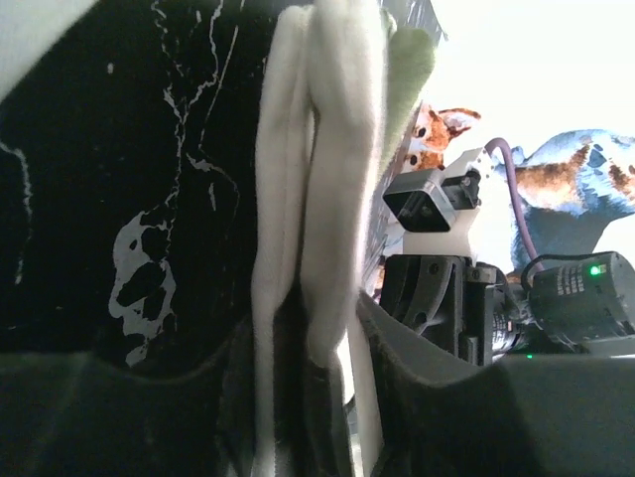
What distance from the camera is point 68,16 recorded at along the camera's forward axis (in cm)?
6.5

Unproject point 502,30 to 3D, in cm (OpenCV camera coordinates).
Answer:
(28.8, -31.6, 57.5)

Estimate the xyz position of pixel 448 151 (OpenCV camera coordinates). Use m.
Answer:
(0.235, -0.153, 0.655)

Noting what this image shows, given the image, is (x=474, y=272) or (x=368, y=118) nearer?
(x=368, y=118)

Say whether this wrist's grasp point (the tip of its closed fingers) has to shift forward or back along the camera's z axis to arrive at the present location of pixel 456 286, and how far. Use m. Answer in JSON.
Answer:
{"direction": "forward", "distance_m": 0.094}

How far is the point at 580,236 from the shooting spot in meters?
0.617

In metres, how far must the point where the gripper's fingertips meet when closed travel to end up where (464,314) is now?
0.145

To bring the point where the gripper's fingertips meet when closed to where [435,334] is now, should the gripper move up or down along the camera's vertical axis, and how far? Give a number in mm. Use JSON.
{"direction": "down", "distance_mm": 41}

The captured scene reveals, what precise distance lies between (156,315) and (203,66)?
7.3 cm

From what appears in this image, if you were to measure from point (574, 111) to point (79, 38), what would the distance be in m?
0.685

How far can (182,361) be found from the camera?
7.4 cm

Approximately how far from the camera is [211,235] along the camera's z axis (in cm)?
13.3

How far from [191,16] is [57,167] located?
4.8cm

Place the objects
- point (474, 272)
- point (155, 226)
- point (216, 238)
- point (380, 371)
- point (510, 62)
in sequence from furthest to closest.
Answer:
point (510, 62), point (474, 272), point (216, 238), point (155, 226), point (380, 371)

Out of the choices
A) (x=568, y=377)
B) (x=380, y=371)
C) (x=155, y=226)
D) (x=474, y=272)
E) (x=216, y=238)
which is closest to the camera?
(x=568, y=377)

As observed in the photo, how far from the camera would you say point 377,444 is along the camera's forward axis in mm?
69

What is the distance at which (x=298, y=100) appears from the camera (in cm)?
8.8

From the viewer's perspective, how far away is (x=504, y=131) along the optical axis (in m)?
0.614

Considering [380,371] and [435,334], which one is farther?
[435,334]

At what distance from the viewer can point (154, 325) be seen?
0.118 m

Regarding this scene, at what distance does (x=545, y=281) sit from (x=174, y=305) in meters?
0.263

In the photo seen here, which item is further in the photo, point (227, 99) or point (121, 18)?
point (227, 99)

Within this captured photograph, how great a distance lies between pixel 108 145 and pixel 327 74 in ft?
0.159

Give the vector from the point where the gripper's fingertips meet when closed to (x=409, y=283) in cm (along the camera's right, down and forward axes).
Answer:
(6.7, 0.9, 11.1)

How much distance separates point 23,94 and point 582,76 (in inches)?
27.44

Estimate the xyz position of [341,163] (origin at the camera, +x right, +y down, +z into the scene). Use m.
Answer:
(0.007, -0.017, 0.087)

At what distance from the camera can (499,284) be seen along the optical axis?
28.1 cm
